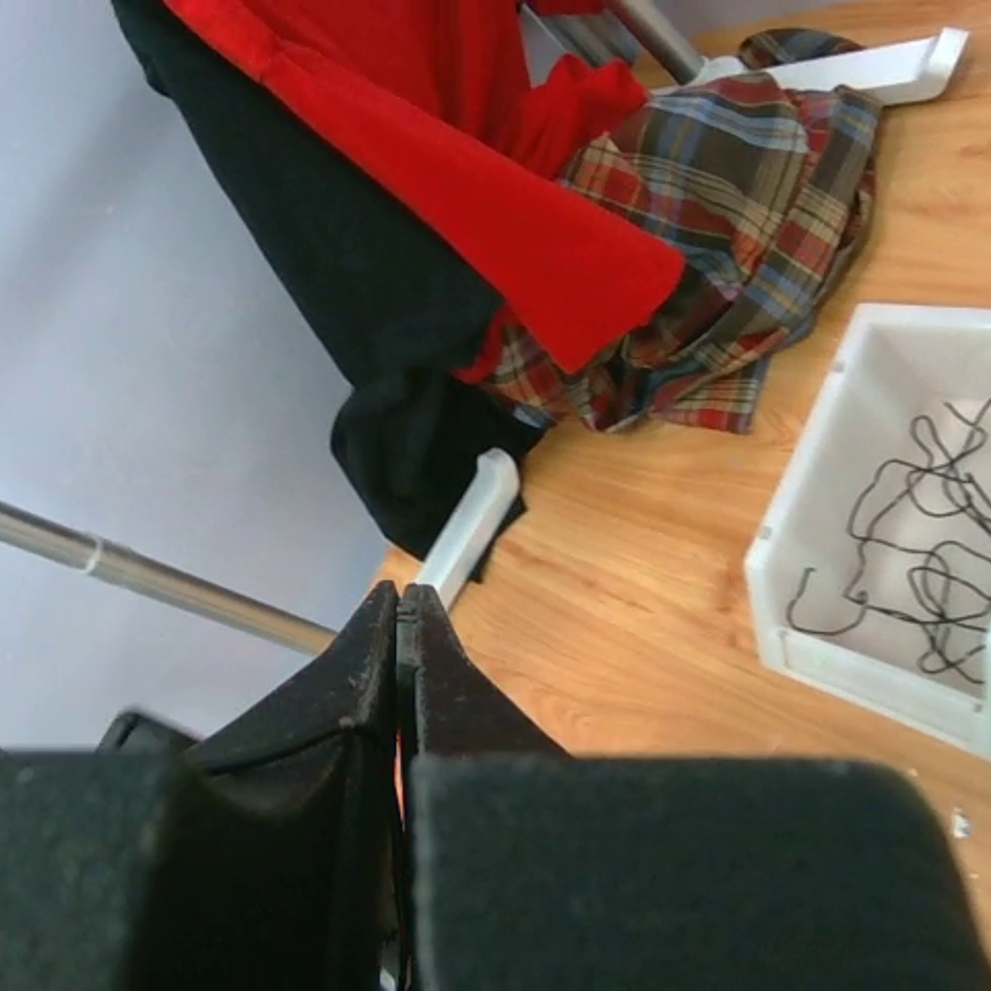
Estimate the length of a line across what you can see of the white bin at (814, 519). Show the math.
Actual size: about 18.4 cm
Edges: (864, 706), (986, 309)
Size in pixels = sqrt((986 - 864)^2 + (706 - 309)^2) = 415 px
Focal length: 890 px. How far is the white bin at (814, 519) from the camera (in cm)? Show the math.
Depth = focal length * actual size / size in pixels = 890 * 18.4 / 415 = 39.5 cm
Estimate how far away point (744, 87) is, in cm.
56.1
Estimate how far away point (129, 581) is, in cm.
54.5
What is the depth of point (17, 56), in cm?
56.3
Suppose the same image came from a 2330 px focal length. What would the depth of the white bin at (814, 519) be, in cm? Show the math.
Depth = focal length * actual size / size in pixels = 2330 * 18.4 / 415 = 103.3 cm
